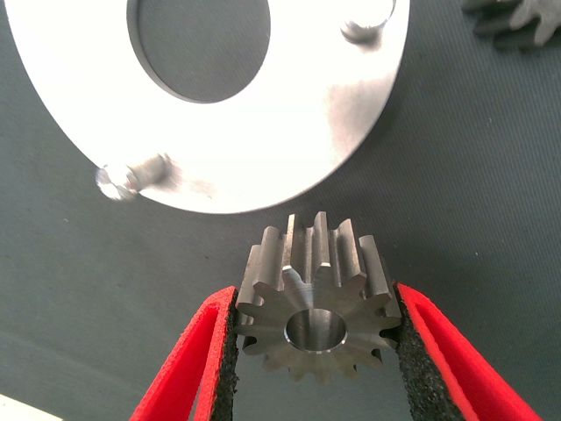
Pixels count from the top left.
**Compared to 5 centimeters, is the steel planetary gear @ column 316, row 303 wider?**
nope

